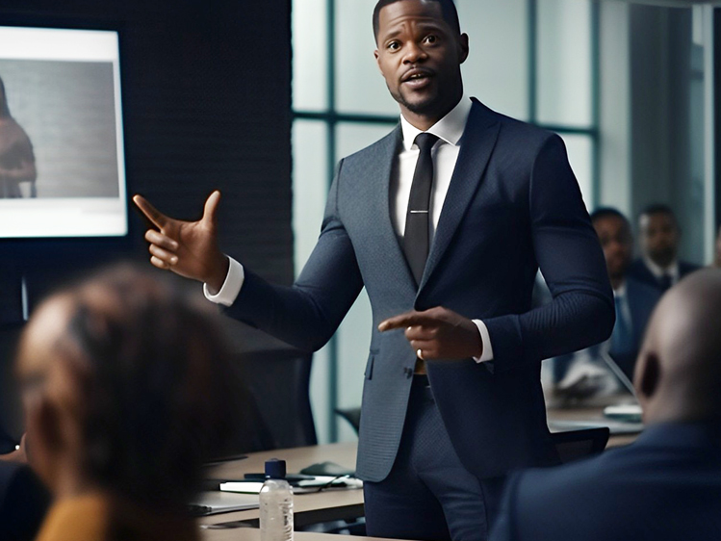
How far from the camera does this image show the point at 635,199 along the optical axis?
40.0 feet

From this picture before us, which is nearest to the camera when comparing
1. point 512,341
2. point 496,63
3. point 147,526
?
point 147,526

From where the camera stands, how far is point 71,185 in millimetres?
6233

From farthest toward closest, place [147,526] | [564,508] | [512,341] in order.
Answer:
[512,341] → [564,508] → [147,526]

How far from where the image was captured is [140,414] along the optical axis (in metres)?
1.05

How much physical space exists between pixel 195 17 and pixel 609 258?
235cm

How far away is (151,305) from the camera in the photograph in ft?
3.52

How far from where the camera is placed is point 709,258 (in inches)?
463

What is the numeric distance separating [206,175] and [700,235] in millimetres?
5753

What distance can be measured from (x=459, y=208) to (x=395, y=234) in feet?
0.47

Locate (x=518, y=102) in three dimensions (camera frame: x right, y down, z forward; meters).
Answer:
(1.23, -1.30, 11.20)

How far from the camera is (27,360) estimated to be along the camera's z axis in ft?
3.45

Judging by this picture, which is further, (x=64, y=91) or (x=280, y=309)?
(x=64, y=91)

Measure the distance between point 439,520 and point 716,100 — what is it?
31.5 feet

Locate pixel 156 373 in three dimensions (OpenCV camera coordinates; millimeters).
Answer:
(-148, 74, 1055)

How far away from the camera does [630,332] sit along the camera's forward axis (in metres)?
6.92

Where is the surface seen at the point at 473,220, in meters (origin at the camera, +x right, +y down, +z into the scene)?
(0.21, -0.09, 2.71)

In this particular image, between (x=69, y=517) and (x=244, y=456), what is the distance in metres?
3.53

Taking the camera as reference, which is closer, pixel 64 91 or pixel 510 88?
pixel 64 91

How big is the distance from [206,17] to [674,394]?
5.89 m

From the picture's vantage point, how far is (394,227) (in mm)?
2791

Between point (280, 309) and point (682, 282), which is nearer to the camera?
point (682, 282)

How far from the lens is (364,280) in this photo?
291 centimetres
